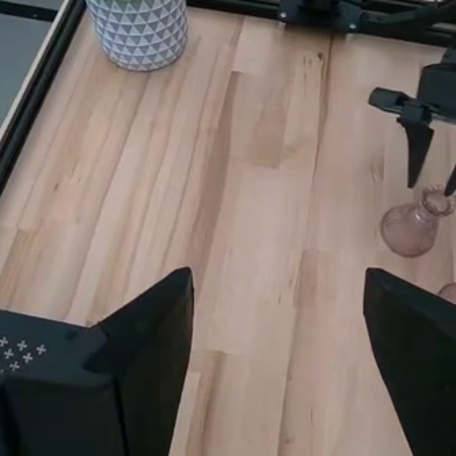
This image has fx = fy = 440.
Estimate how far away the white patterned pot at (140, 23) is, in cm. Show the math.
Physical size ≈ 12.1 cm
Opposite edges: (100, 40), (185, 14)
Size in pixels = √((185 − 100)² + (40 − 14)²) = 89 px
Depth = focal length × physical size ÷ size in pixels = 440 × 12.1 ÷ 89 = 59.8 cm
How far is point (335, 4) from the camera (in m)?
0.668
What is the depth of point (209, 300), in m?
0.509
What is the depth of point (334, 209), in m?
0.563
